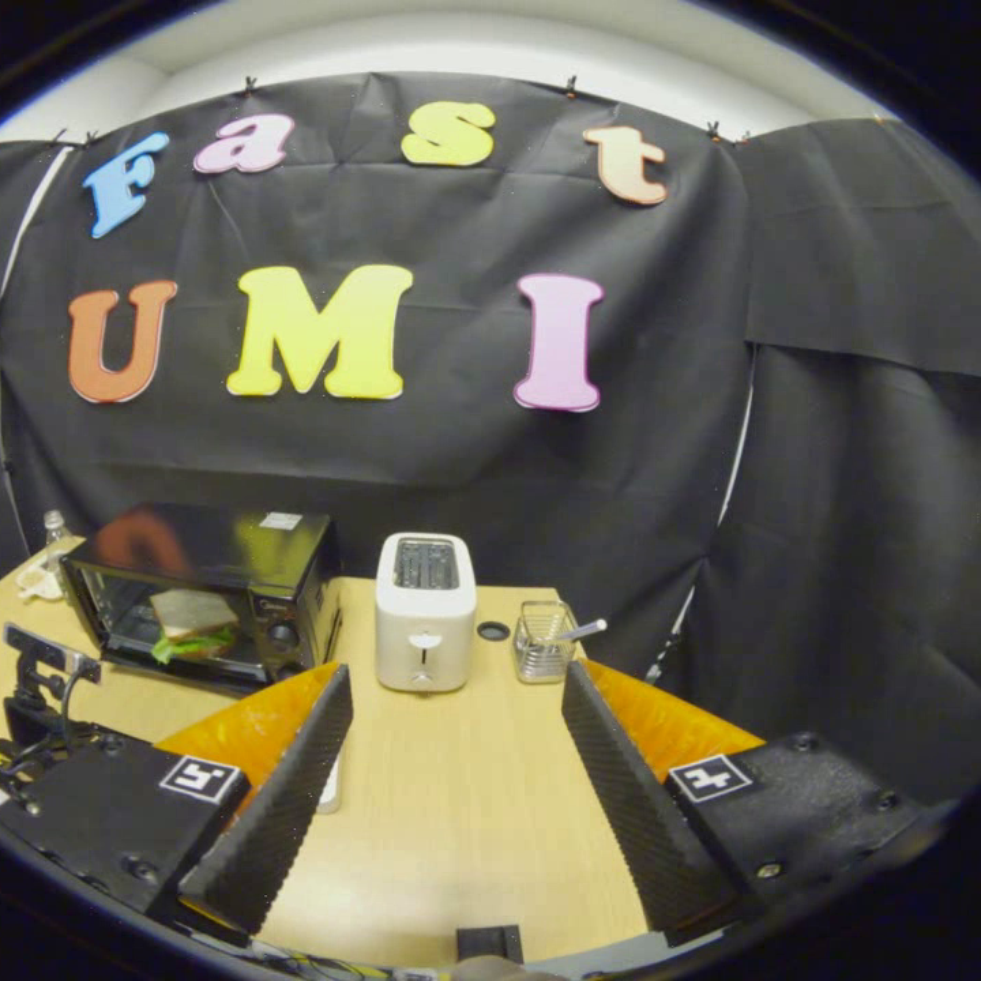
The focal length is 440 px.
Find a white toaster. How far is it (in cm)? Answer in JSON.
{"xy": [421, 563], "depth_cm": 54.5}
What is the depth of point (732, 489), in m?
0.78
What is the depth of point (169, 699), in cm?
41.7
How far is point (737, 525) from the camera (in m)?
0.76
